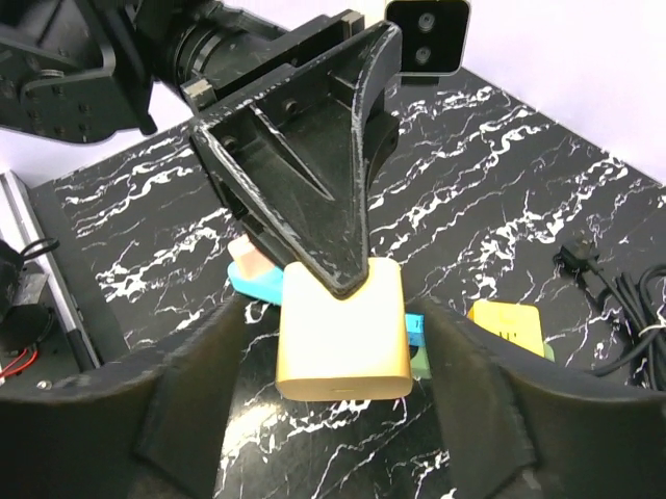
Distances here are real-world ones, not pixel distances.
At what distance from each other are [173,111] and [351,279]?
683 millimetres

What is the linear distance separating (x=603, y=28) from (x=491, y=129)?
18.6 centimetres

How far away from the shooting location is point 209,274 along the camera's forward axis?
1.697 feet

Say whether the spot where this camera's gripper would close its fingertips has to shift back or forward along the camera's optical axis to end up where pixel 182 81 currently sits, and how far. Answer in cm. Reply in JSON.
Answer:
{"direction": "forward", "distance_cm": 5.8}

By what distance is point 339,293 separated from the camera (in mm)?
131

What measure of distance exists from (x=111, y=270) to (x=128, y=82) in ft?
1.254

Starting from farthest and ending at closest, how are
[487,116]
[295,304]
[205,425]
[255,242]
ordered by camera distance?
[487,116]
[255,242]
[295,304]
[205,425]

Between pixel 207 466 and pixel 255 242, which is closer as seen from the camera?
pixel 207 466

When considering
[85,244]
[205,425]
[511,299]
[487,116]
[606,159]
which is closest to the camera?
[205,425]

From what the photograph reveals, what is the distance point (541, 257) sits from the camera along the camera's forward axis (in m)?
0.515

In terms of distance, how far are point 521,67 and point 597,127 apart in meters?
0.155

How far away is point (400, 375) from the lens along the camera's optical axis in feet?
0.393

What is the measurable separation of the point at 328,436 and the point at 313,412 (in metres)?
0.028

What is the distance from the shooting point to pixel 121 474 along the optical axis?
0.215ft

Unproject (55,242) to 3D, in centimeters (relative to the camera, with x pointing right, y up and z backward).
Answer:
(-38.8, 1.5, -55.6)

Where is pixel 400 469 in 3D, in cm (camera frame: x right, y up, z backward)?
(6.0, -20.6, -38.7)

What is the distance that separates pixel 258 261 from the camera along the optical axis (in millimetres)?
456

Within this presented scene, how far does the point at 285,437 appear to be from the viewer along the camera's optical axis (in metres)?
0.407

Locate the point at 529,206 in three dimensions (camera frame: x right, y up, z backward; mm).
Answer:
(266, 66, -561)

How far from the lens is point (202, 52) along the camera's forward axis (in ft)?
0.637

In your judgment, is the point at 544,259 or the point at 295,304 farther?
the point at 544,259

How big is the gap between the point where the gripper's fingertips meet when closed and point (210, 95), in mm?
92

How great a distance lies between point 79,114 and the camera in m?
0.215

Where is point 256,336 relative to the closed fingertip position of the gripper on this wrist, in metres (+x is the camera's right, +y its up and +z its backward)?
(-0.091, -0.075, -0.320)

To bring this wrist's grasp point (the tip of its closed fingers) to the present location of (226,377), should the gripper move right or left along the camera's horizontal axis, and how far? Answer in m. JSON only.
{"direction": "left", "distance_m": 0.031}

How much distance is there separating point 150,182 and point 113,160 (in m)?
0.089

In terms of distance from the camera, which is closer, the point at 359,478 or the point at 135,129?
the point at 135,129
